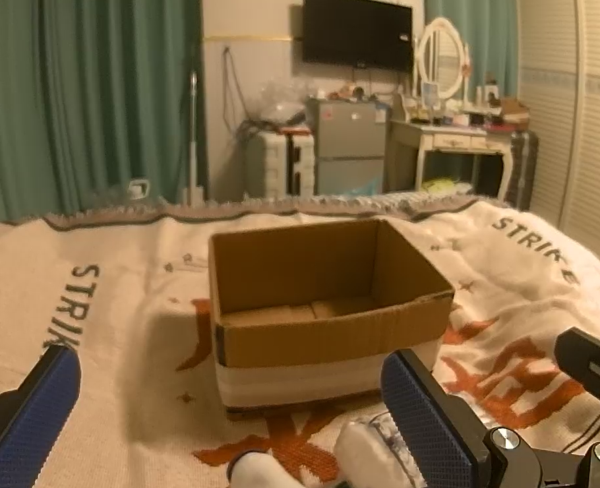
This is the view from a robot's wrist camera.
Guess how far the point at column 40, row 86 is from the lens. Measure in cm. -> 172.0 centimeters
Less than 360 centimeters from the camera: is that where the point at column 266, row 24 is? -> yes
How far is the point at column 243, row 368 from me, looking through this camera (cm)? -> 31.2 centimeters
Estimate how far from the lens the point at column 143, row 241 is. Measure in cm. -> 61.2 centimeters
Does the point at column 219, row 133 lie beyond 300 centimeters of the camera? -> no
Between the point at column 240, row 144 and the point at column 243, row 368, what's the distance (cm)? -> 204.5 centimeters
